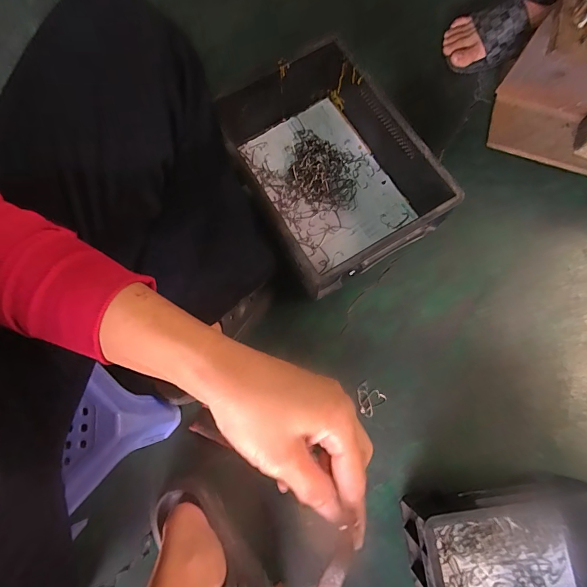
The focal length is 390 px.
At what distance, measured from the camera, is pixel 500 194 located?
27.43 inches

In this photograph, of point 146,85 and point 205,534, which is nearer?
point 146,85

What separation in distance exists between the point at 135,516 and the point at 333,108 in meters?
0.73

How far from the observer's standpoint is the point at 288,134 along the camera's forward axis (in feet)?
2.28

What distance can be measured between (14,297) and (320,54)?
55.8cm

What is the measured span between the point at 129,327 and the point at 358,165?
0.56 metres

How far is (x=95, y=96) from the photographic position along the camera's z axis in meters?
0.31

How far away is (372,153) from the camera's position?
2.261ft

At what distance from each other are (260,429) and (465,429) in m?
0.48

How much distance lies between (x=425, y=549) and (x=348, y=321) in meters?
0.31

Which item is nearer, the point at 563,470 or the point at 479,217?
the point at 563,470

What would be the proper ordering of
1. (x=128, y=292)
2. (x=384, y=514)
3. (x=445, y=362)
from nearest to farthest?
1. (x=128, y=292)
2. (x=384, y=514)
3. (x=445, y=362)

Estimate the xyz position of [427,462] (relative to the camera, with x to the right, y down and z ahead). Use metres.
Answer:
(0.195, 0.245, 0.569)

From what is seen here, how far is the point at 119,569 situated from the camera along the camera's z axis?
534mm

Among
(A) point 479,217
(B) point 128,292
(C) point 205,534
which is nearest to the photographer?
(B) point 128,292

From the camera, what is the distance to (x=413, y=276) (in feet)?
2.10

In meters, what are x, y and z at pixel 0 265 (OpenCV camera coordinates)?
(-0.171, -0.016, 0.229)

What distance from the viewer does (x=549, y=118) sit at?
0.71m

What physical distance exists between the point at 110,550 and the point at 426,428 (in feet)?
1.57

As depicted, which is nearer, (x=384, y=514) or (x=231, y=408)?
(x=231, y=408)

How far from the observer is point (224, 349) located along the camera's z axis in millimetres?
214

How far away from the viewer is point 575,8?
1.739 ft

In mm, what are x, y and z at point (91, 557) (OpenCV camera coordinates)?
(-277, 361, 538)
